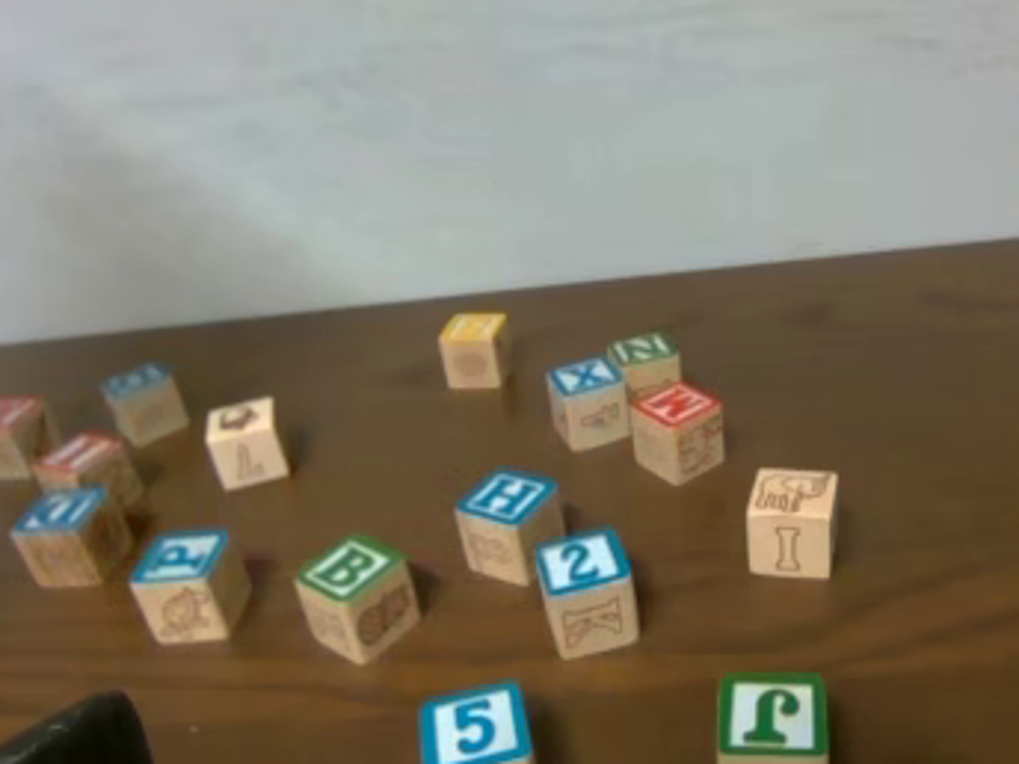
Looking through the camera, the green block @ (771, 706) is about 272 mm away.
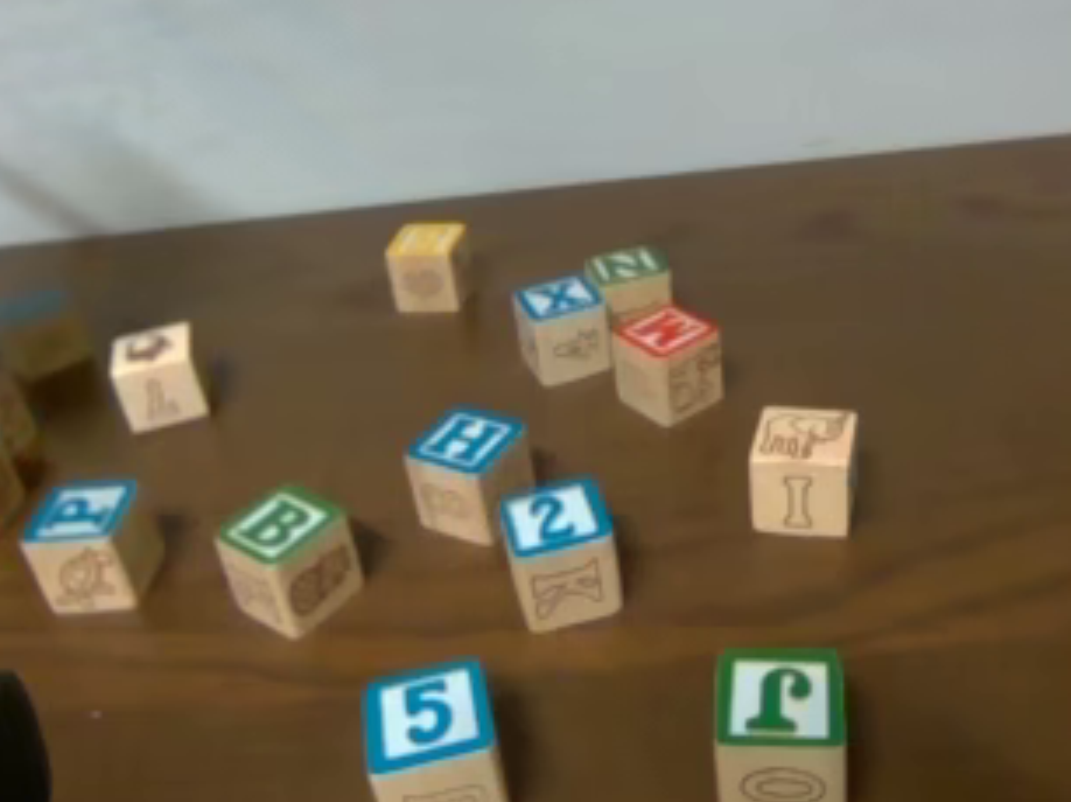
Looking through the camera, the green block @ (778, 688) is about 272 mm away.
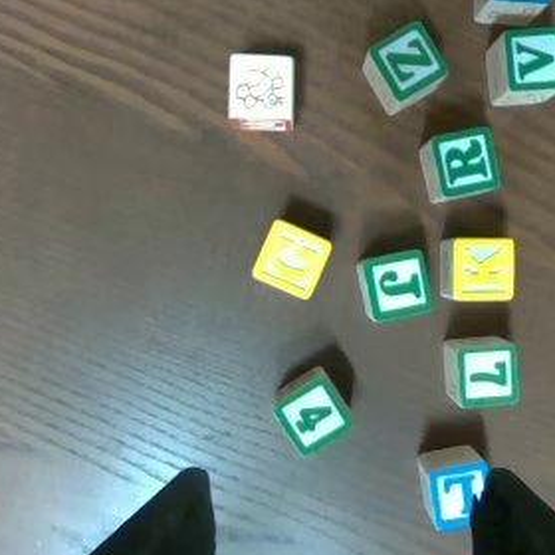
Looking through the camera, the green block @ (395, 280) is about 310 mm away.
